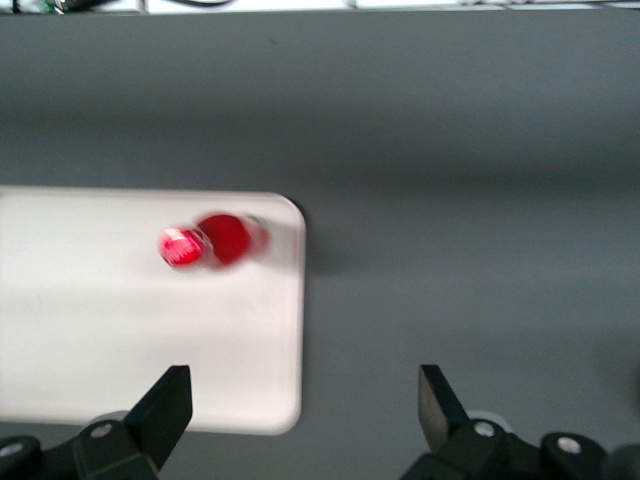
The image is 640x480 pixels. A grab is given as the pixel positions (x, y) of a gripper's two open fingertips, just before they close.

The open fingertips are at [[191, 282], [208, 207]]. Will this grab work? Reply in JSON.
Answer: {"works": true}

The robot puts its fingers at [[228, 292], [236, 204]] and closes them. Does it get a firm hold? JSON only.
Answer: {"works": false, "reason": "slips"}

